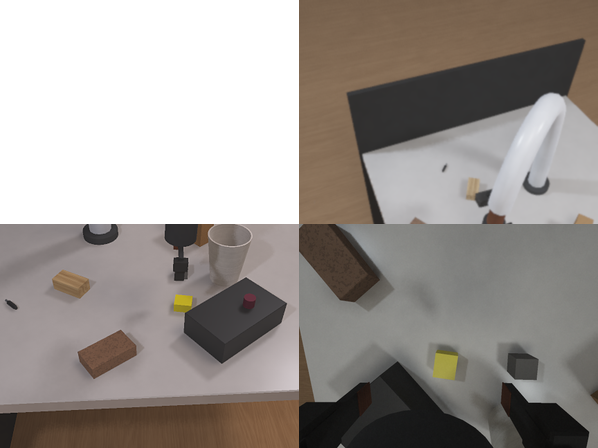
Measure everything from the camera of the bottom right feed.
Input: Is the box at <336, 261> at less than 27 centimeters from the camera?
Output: Yes
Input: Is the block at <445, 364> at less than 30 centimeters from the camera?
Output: Yes
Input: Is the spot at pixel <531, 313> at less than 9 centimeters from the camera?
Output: No
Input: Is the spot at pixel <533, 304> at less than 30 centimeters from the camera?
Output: Yes
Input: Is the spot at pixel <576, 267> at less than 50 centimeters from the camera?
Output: Yes
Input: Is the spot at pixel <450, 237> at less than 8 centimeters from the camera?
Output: No
